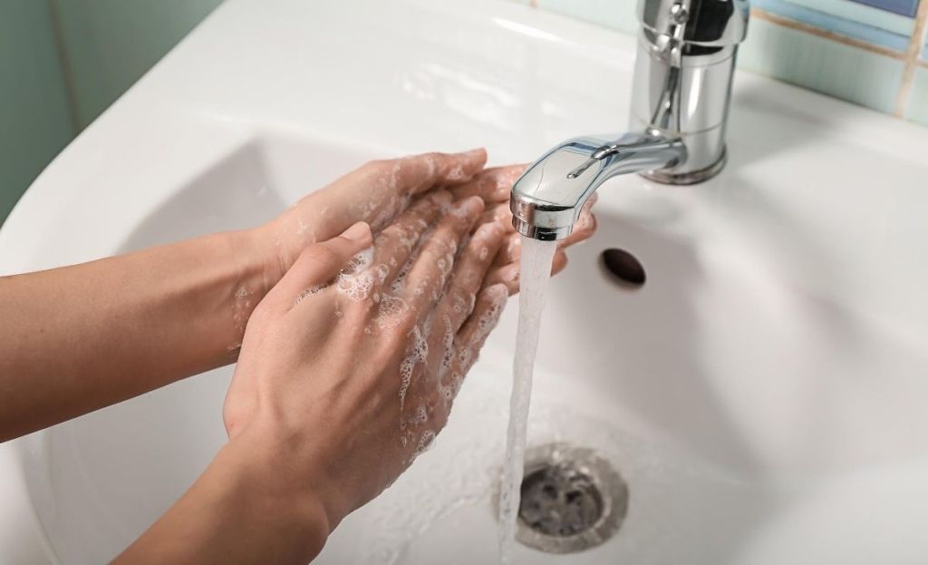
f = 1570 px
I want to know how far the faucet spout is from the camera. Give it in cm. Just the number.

72.5

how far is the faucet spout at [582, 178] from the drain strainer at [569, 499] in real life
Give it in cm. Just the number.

24.4

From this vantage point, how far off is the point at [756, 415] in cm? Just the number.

87.0

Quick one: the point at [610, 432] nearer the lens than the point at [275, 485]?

Nope

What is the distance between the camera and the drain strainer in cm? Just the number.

89.8

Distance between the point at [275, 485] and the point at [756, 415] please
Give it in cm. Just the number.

30.0

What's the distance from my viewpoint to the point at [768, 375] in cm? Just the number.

85.2

